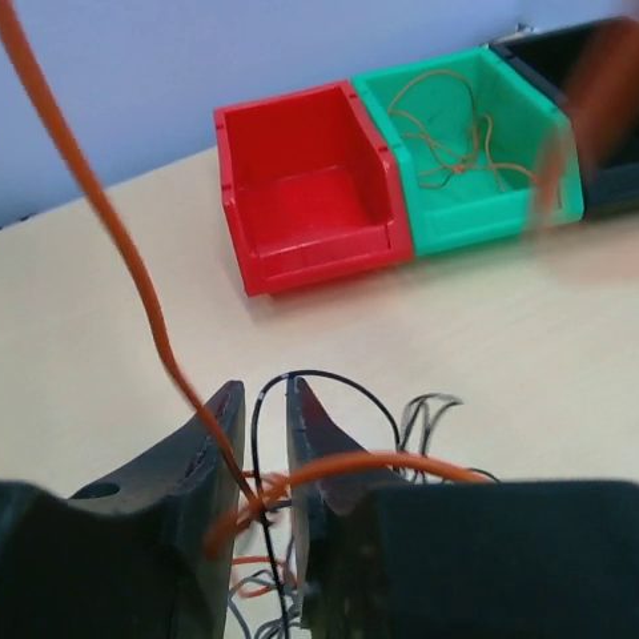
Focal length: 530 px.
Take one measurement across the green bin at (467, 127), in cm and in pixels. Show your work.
Real size ≈ 12.1 cm
Opposite edges: (399, 168), (559, 110)
Size in pixels = √((559 − 399)² + (168 − 110)²) = 170 px
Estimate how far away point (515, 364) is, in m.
0.322
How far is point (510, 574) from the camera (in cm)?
3.0
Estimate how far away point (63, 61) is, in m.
0.510
